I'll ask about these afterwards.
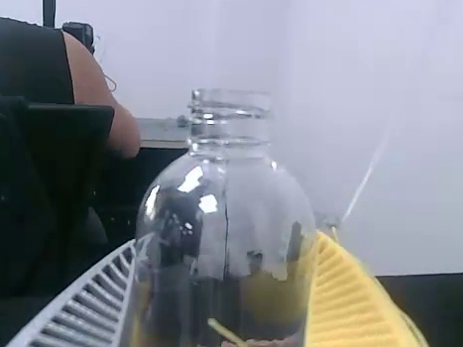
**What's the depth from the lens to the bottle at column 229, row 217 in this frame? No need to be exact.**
The camera is 0.1 metres from the bottle at column 229, row 217.

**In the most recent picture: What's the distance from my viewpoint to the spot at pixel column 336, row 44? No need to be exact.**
That's 1.3 metres.

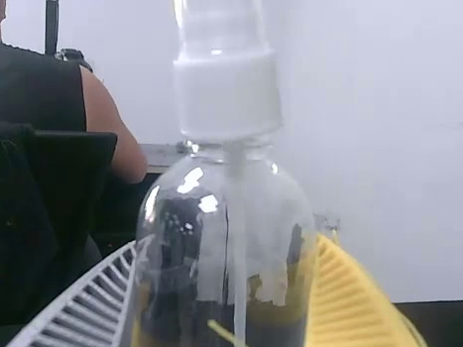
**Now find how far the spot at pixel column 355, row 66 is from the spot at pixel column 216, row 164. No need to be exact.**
Just about 1.2 metres.

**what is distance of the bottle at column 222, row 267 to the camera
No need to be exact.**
It's roughly 0.1 metres from the lens.

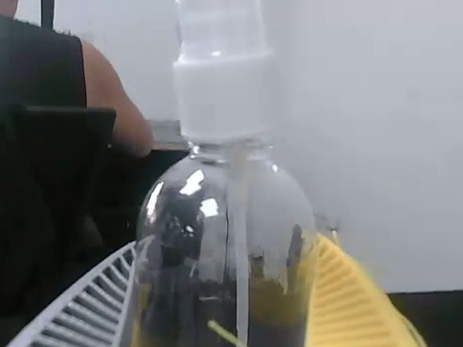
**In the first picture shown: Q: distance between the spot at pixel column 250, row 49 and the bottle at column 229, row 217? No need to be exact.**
I get 1.8 metres.

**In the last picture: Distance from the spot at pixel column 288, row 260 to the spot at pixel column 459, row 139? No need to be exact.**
My estimate is 0.9 metres.

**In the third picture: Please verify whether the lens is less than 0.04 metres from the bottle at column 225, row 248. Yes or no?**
No.

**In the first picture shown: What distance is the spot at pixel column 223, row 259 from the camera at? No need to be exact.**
It's roughly 0.1 metres from the lens.

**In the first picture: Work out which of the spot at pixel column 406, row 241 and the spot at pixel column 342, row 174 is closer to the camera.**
That would be the spot at pixel column 406, row 241.

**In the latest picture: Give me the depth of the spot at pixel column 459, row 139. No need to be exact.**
Depth: 0.9 metres.

